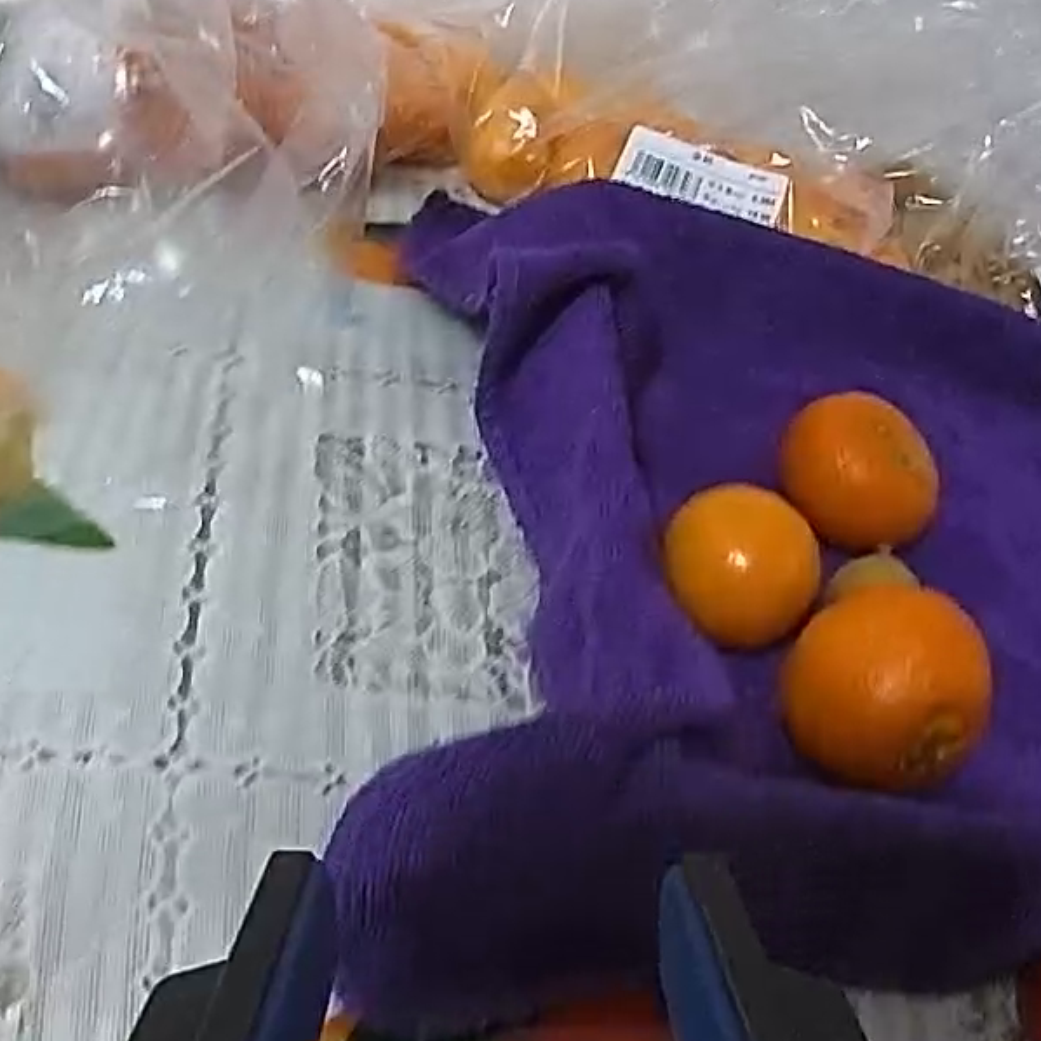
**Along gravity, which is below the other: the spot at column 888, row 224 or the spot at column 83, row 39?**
The spot at column 888, row 224

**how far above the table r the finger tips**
0.046 meters

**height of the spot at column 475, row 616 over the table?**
0.000 meters

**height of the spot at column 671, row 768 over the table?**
0.038 meters

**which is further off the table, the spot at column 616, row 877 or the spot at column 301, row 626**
The spot at column 616, row 877

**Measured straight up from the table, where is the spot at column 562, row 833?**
0.032 meters

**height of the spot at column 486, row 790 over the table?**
0.032 meters

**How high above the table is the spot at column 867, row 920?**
0.017 meters

